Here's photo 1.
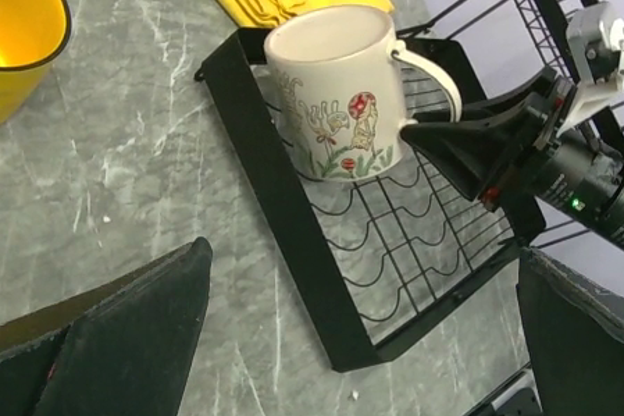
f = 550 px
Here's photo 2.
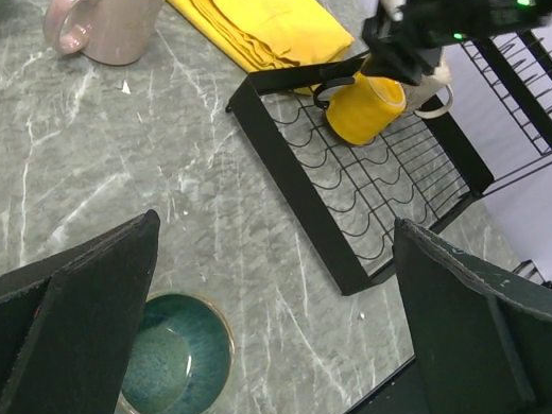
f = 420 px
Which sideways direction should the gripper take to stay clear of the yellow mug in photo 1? right
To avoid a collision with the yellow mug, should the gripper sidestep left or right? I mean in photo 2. left
